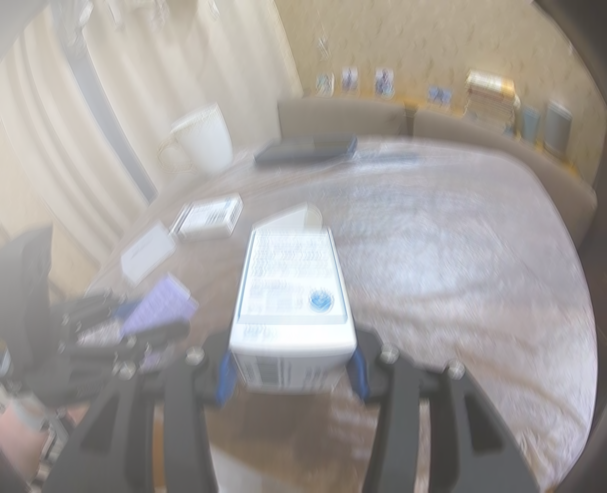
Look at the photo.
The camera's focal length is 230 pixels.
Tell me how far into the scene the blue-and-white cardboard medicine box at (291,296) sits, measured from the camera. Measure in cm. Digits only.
10.0
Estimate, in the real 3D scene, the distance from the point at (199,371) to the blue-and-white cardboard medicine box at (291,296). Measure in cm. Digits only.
4.9
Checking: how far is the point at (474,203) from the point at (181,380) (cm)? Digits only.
29.5
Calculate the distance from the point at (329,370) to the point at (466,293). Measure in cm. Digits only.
13.4
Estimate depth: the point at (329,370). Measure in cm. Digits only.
9.3
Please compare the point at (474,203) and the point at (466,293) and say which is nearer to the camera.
point at (466,293)
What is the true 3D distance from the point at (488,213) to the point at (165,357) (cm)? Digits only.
36.2
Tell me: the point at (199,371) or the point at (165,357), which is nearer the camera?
point at (199,371)
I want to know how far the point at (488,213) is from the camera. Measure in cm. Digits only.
18.7
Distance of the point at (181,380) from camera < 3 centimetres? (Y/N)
N.
